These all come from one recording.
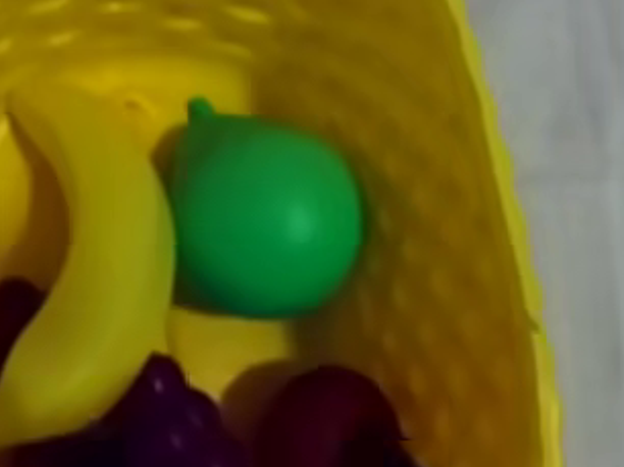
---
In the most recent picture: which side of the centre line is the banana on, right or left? left
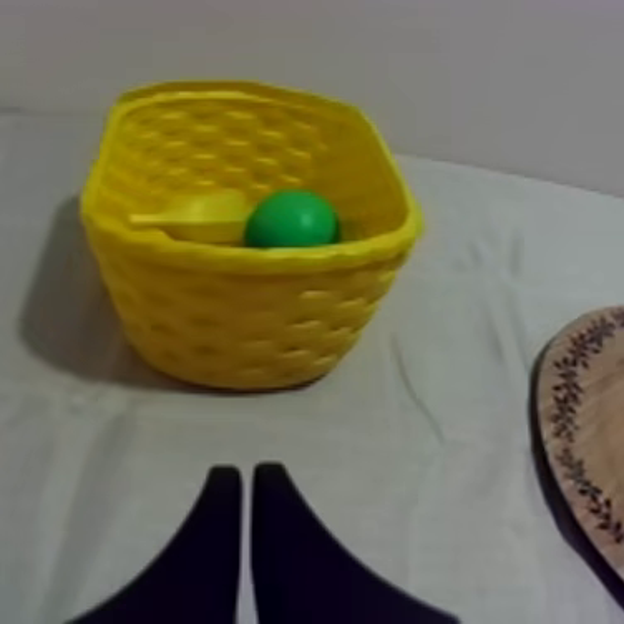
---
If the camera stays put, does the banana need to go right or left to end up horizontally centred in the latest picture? right
